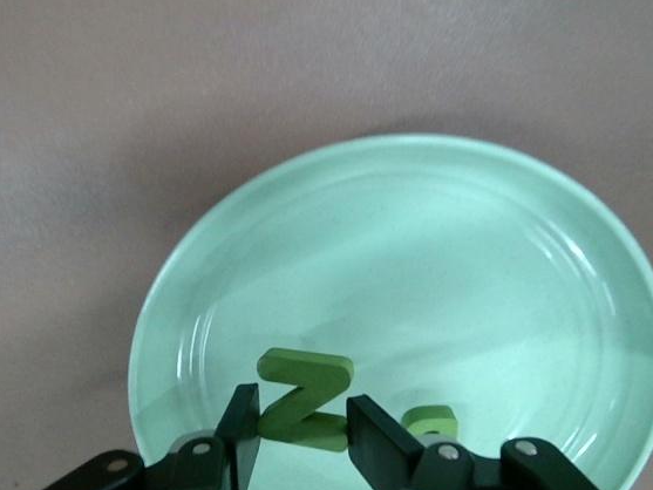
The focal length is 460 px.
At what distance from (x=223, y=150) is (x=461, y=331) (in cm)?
11.6

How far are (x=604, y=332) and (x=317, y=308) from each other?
0.11 m

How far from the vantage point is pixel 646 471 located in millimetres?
205

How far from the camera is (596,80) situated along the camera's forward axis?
6.15 inches

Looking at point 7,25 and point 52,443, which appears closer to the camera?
point 7,25

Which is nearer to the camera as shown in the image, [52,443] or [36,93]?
[36,93]

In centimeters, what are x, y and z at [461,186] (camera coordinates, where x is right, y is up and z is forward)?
(4.8, 2.1, 16.0)

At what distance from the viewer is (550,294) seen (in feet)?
0.57

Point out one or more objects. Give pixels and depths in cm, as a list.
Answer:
- mint green plate (253, 218): 16.1 cm

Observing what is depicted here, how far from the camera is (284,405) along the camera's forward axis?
151mm

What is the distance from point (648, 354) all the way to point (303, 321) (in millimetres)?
129

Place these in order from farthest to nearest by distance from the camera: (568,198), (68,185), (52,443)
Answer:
(52,443)
(68,185)
(568,198)

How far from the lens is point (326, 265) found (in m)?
0.17

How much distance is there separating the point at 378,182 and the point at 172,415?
12.0 cm

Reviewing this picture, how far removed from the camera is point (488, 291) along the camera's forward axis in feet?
0.58

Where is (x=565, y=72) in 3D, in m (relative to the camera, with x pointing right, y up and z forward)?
(0.084, 0.061, 0.156)

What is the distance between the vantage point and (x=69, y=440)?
202 millimetres

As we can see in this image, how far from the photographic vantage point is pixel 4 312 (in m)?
0.18
